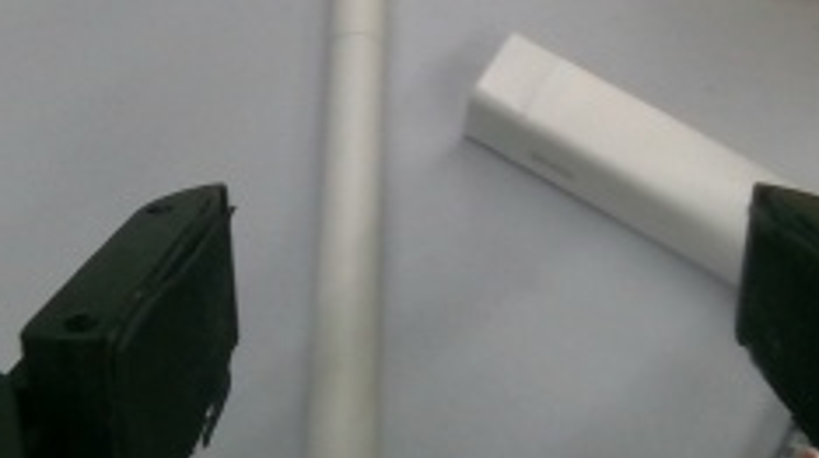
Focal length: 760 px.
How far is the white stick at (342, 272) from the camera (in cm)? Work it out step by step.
True size ≈ 1.2 cm
Opposite edges: (321, 272), (380, 274)
Size in pixels = √((380 − 321)² + (274 − 272)²) = 59 px
Depth = focal length × true size ÷ size in pixels = 760 × 1.2 ÷ 59 = 15.5 cm
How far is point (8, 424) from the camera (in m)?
0.062
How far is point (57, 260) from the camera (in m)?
0.158
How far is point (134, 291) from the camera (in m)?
0.072
